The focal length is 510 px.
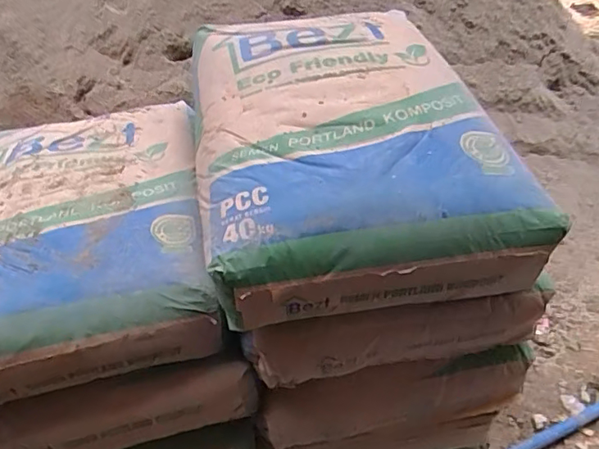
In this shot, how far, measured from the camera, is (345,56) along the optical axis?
2.230 feet

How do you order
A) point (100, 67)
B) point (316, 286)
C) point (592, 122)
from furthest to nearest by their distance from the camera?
1. point (592, 122)
2. point (100, 67)
3. point (316, 286)

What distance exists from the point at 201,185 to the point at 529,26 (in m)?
1.305

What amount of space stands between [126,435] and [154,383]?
82 mm

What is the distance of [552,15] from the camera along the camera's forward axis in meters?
1.615

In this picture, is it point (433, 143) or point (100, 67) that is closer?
point (433, 143)

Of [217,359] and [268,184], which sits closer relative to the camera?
[268,184]

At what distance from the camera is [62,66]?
1.354 meters

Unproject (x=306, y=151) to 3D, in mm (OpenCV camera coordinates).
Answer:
(8, -81, 569)

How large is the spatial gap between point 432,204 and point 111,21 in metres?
1.188

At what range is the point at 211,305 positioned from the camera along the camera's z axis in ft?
1.887

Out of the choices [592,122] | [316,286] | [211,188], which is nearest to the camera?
[316,286]

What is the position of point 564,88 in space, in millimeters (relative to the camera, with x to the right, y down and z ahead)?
(806, -412, 1593)

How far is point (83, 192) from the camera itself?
67.2cm

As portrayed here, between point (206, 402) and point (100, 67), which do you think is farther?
point (100, 67)

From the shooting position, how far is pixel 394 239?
50.7 centimetres

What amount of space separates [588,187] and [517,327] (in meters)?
1.055

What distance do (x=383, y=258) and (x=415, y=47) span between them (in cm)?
34.0

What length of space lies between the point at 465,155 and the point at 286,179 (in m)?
0.200

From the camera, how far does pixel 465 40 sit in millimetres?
1479

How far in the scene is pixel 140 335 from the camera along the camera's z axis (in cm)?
55.9

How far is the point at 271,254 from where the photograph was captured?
492mm

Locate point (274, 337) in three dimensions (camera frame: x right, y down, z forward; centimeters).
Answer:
(-2.8, 12.5, 56.8)
